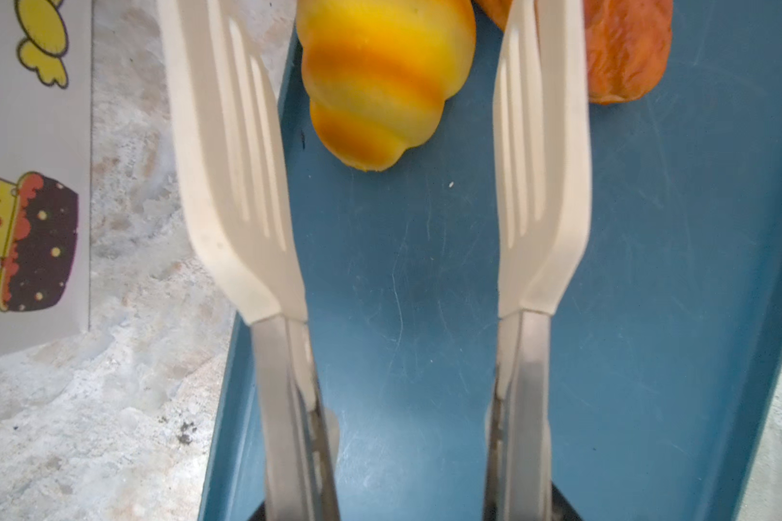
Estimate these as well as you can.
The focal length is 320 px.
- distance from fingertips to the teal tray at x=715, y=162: 20.4 cm
